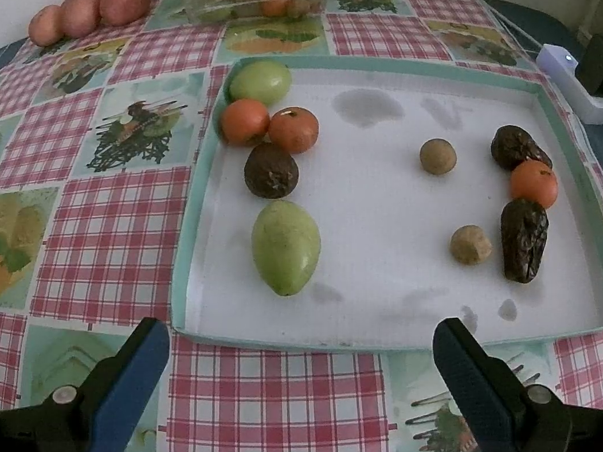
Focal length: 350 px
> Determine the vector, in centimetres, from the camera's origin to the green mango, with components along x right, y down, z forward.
(-0.7, 1.1, 18.4)
